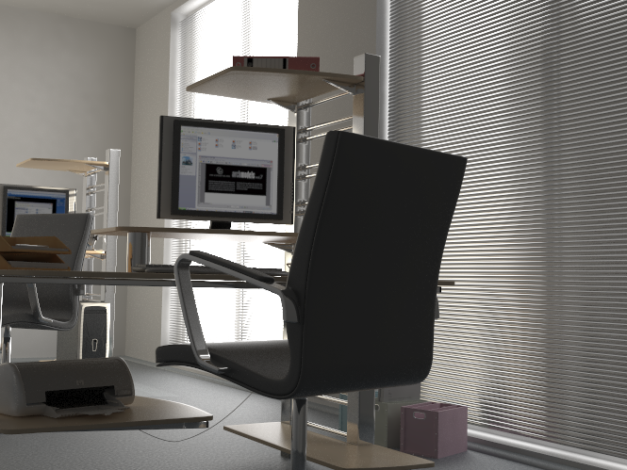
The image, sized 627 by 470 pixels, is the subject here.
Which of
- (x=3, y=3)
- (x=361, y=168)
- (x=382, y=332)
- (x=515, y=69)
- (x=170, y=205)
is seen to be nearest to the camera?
(x=361, y=168)

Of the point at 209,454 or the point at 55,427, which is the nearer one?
the point at 55,427

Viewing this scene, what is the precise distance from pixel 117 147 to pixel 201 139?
4583mm

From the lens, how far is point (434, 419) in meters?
3.51

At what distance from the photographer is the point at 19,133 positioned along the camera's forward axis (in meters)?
6.93

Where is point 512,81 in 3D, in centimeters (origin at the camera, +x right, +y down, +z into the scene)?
(88, -68, 374)

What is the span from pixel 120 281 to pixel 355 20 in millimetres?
2619

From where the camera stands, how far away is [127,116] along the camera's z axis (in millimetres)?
7467

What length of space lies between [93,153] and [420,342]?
568 centimetres

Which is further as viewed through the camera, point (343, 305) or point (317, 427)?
point (317, 427)

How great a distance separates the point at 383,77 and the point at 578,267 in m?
1.62

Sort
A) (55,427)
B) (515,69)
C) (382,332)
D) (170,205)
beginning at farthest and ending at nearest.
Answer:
1. (515,69)
2. (170,205)
3. (55,427)
4. (382,332)

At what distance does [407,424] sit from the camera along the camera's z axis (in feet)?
11.8

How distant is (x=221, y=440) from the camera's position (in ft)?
12.2

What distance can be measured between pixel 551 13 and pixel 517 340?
4.57ft

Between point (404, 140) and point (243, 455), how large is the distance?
1.83 meters

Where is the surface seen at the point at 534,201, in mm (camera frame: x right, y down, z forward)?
(934, -144, 3601)

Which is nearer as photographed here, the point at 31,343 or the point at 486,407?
the point at 486,407

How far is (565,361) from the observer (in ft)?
11.2

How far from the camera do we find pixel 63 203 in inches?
216

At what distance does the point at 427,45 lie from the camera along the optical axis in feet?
13.9

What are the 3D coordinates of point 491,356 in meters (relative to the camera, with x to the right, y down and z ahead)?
(0.79, 0.54, 3.76)

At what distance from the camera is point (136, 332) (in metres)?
7.18
